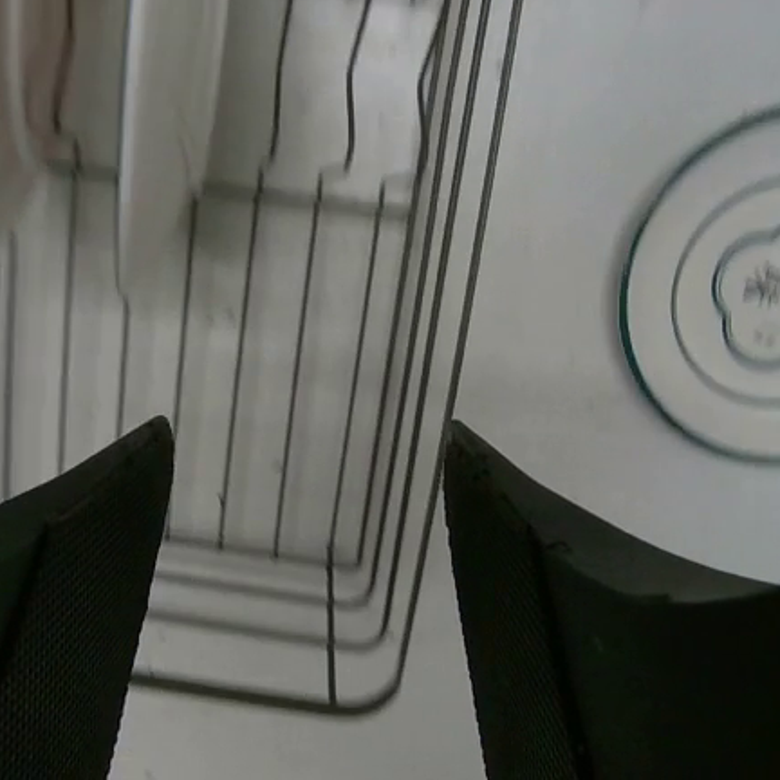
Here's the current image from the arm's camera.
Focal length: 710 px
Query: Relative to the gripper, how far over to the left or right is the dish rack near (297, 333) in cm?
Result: left: 1.6
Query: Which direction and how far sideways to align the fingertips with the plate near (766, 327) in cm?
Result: right: 23.0
